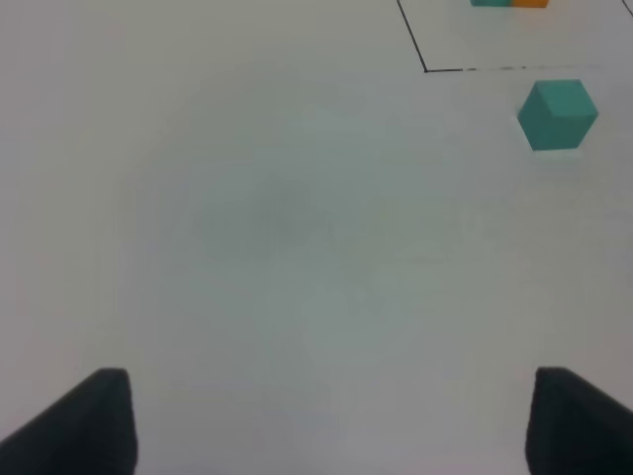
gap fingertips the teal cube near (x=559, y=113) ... 41.0 centimeters
